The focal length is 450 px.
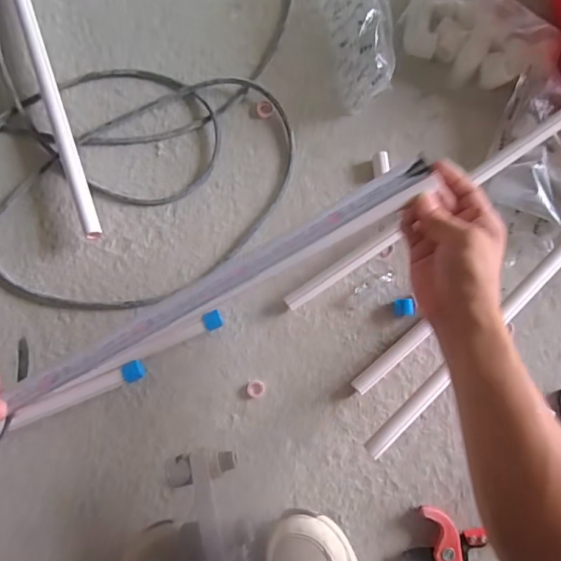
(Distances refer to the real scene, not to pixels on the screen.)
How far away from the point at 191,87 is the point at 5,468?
1.744 feet

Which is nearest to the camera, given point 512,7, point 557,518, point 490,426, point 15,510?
point 557,518

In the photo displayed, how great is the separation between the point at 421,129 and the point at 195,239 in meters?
0.336

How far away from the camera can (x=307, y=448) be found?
0.542m

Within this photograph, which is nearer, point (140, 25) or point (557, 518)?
point (557, 518)

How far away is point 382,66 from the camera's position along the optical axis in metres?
0.544

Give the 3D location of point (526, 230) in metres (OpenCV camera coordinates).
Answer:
(0.321, -0.063, 0.571)

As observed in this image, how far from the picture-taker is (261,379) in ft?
1.832

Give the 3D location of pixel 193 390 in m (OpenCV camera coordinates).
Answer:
(-0.109, 0.142, 0.559)

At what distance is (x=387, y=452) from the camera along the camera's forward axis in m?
0.537

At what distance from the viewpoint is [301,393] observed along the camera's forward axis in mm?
554

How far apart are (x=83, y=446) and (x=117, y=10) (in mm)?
574

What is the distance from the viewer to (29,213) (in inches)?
23.47

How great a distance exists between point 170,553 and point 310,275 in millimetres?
355

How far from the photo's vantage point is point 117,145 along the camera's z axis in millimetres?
610

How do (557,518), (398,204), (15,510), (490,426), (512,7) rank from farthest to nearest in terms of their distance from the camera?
(512,7) > (15,510) > (398,204) > (490,426) > (557,518)

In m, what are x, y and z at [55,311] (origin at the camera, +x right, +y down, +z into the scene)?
(-0.282, 0.043, 0.576)

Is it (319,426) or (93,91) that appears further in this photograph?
(93,91)

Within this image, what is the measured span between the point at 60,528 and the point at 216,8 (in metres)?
0.697

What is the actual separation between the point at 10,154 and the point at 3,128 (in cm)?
3.3

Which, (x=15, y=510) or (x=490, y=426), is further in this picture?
(x=15, y=510)

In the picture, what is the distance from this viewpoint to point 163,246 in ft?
1.932

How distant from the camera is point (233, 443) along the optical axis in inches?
21.38
